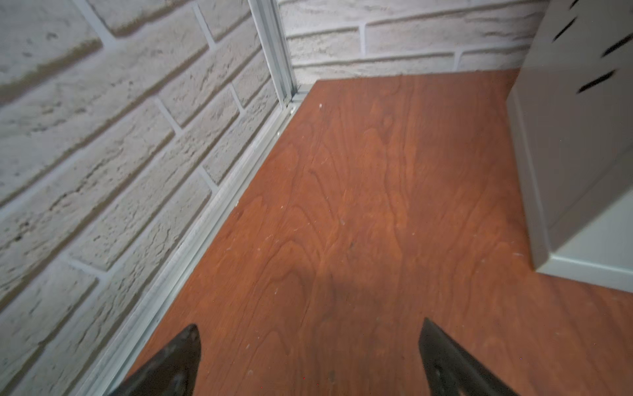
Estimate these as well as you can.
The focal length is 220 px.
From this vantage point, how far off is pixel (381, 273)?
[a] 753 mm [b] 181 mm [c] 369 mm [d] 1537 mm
[b] 181 mm
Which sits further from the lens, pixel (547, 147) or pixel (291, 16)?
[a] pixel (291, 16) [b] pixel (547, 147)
[a] pixel (291, 16)
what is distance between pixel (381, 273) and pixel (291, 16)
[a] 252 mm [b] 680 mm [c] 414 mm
[c] 414 mm
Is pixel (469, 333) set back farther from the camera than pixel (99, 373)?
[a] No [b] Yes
[a] No
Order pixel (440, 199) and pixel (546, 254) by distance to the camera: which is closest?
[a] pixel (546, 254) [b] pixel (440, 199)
[a] pixel (546, 254)
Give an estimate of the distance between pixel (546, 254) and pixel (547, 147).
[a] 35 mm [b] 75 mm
[b] 75 mm
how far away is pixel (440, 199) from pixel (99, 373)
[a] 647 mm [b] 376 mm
[b] 376 mm
